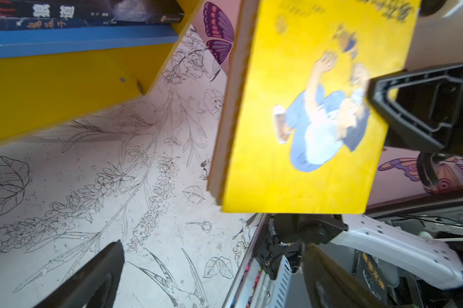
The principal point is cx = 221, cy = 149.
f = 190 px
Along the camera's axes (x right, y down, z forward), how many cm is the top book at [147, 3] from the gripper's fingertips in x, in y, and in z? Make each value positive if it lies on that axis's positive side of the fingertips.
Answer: (-7.5, -20.9, 12.7)
